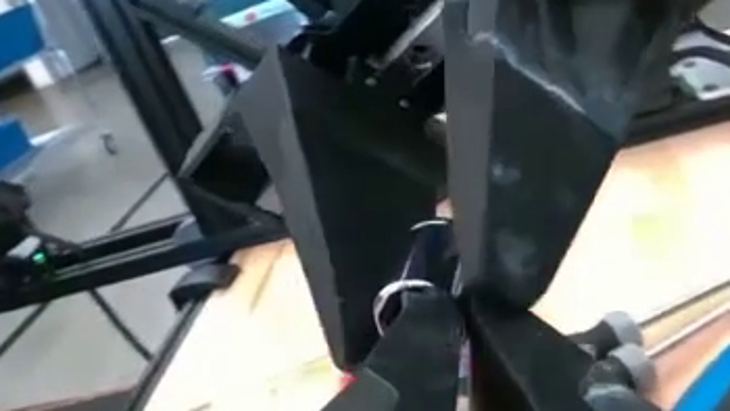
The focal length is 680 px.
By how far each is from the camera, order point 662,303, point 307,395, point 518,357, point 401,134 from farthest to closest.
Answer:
point 307,395, point 662,303, point 401,134, point 518,357

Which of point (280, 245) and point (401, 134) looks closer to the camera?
point (401, 134)

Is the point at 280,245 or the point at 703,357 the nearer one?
the point at 703,357

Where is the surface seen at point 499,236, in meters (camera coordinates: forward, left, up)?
(0.092, -0.019, -0.004)

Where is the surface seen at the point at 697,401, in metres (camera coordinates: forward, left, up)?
(0.247, -0.125, -0.073)

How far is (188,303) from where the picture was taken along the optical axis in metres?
0.544

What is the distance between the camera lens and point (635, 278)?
1.201 ft

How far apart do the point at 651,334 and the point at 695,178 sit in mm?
147

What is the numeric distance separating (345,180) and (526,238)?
2.07 inches

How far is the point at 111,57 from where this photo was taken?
51.5 centimetres

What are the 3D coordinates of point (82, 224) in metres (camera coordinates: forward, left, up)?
(3.295, 1.350, -0.088)

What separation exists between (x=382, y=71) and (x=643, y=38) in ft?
0.207

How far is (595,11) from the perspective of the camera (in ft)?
0.390

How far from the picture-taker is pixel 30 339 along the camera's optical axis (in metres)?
2.338

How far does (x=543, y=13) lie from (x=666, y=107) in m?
0.416

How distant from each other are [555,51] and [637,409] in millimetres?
65

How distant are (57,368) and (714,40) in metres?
2.073

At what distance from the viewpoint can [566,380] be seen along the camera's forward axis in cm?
7.1

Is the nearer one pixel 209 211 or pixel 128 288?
pixel 209 211

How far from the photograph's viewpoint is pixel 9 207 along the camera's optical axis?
2.119ft

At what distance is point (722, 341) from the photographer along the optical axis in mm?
304

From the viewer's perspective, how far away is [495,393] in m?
0.080

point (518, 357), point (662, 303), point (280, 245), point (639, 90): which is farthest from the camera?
point (280, 245)
